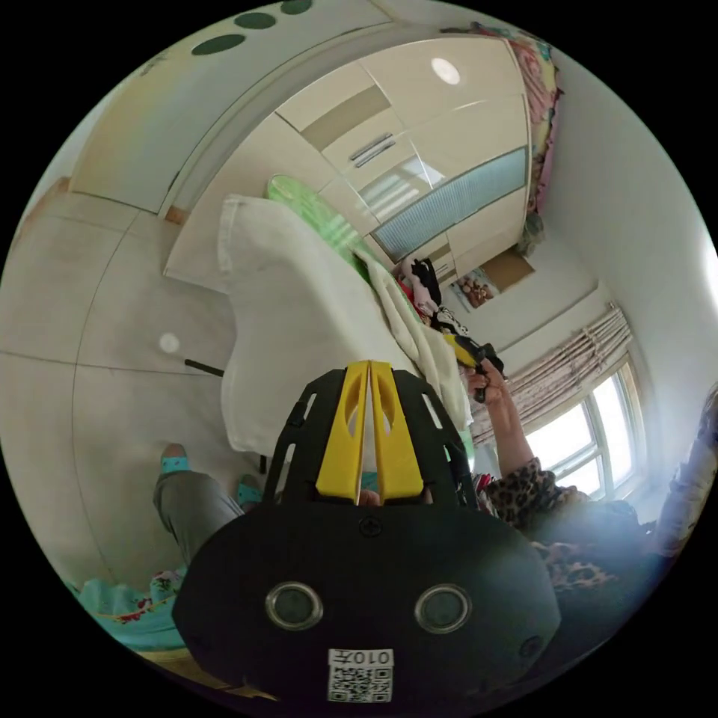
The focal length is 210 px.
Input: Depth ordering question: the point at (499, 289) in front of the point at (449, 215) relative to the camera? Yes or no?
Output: no
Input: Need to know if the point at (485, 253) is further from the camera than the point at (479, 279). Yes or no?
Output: no
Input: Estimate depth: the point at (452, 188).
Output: 1.02 meters
